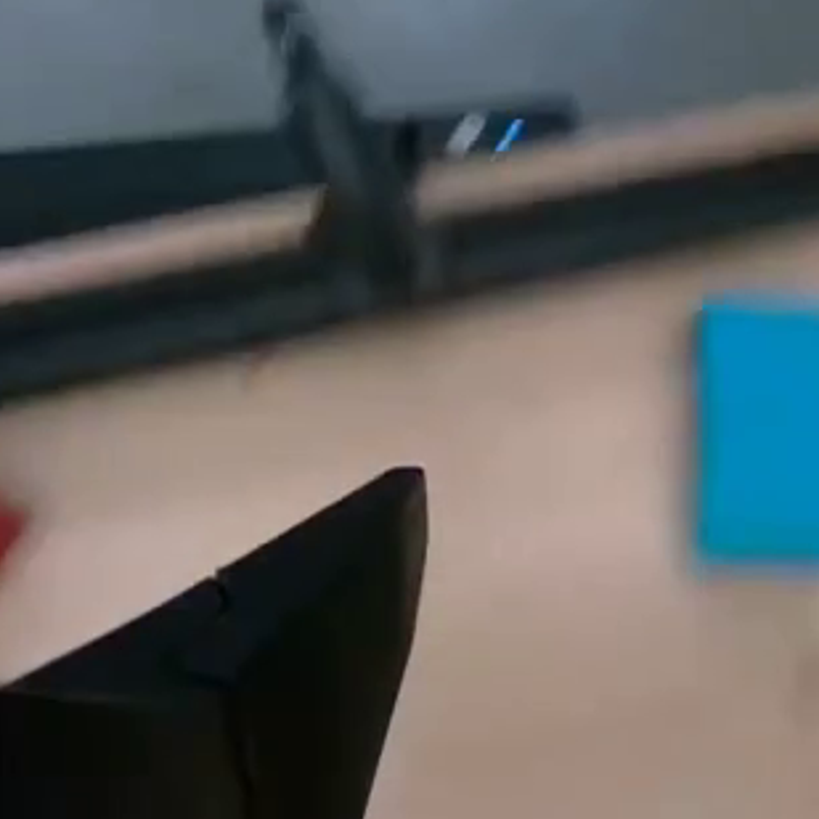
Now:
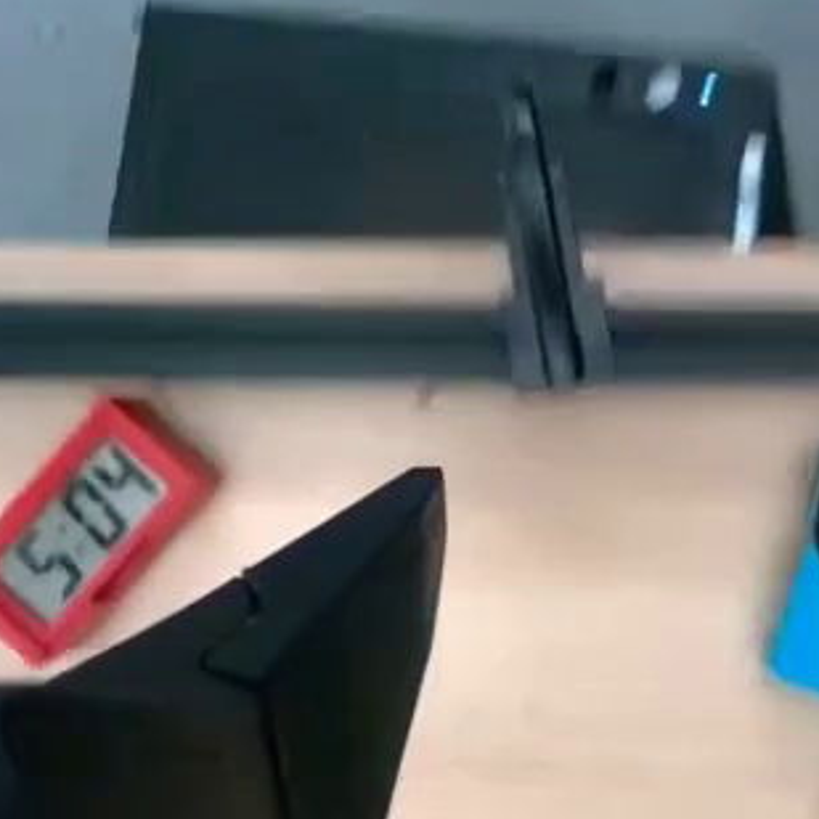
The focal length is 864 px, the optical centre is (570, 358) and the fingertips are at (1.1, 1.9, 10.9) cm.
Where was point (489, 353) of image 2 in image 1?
[310, 298]
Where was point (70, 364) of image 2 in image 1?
out of view
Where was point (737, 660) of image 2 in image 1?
[665, 543]
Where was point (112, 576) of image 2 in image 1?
out of view
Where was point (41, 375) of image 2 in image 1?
out of view
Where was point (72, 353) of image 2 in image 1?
out of view
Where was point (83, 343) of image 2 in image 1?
out of view
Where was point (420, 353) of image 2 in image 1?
[234, 314]
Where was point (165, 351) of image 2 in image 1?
out of view
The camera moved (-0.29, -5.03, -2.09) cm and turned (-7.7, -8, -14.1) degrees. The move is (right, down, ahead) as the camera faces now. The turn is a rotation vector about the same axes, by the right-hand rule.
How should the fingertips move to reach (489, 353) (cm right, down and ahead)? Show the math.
In image 1: (310, 298)
Lens distortion: small
With the camera's turn undone = (310, 298) rotated by (7.7, 8, 14.1) degrees = (468, 137)
Shift in y = 137 − 353 = -216 px
Pixels from centre = 137 − 358 = -221 px
Depth = (focal length × move down − pixels from centre × move ahead) ÷ shift = (864 × (-5.03) − (-221) × (-2.09)) ÷ (-216) = (-4345.92 − 461.89) ÷ (-216) = -4807.81 ÷ (-216) = 22.3 cm
Right of the camera = (x − centre x) × depth ÷ focal length = (489 − 570) × 22.3 ÷ 864 = -2.1 cm
Down from the camera = (y − centre y) × depth ÷ focal length = (353 − 358) × 22.3 ÷ 864 = -0.1 cm
Offset = (right, down, depth) − fingertips = (-2.1, -0.1, 22.3) − (1.1, 1.9, 10.9) = (-3.2, -2.0, 11.4) cm
Between the fingers? no
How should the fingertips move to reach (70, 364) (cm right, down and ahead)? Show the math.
In image 1: out of view, so can't triangulate
Estimated depth ≈ 21.8 cm
Right of the camera = (x − centre x) × depth ÷ focal length = (70 − 570) × 21.8 ÷ 864 = -12.6 cm
Down from the camera = (y − centre y) × depth ÷ focal length = (364 − 358) × 21.8 ÷ 864 = 0.2 cm
Offset = (right, down, depth) − fingertips = (-12.6, 0.2, 21.8) − (1.1, 1.9, 10.9) = (-13.7, -1.7, 10.9) cm
Between the fingers? no
